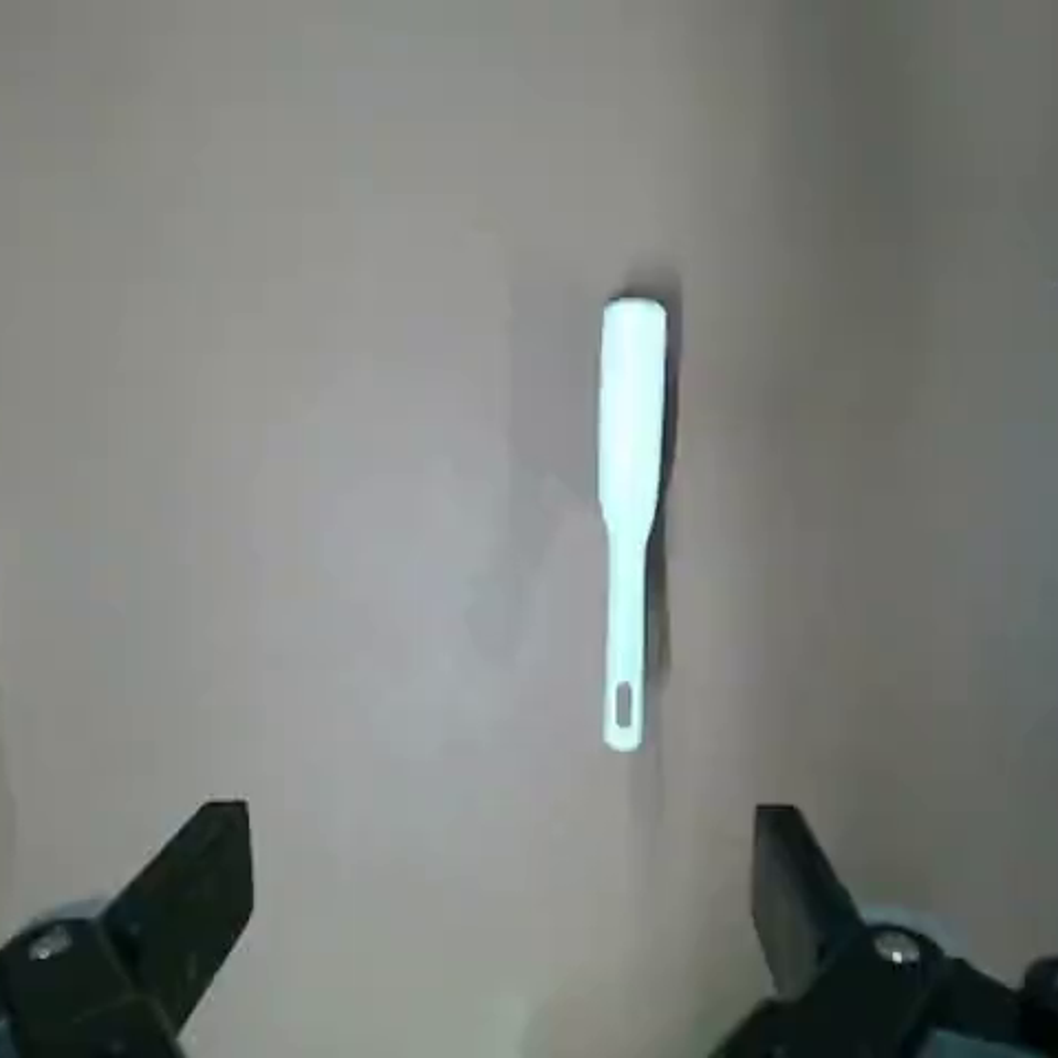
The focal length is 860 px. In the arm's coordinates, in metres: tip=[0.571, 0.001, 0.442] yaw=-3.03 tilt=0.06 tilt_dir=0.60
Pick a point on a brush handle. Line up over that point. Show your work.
Brush handle: pixel (624, 682)
Going straight down, the gripper lands at: (584, 516)
Gap right in the picture ≈ 0.029 m
Gap up in the picture ≈ -0.096 m
Picture right, in the arm's axes = (cos(yaw), sin(yaw)) = (cos(-3.03), sin(-3.03)) = (-0.994, -0.111)
Picture up, in the arm's axes = (-sin(yaw), cos(yaw)) = (0.111, -0.994)
Move = gap right · picture right + gap up · picture up = 0.029 · (-0.994, -0.111) + (-0.096) · (0.111, -0.994) = (-0.039, 0.092) m
New position = tip + move = (0.571, 0.001) + (-0.039, 0.092) = (0.532, 0.093) m
Distance to move = √((-0.039)² + 0.092²) = 0.100 m
Lined up before moving (within 0.02 m)? 0.100 ≥ 0.02, so no
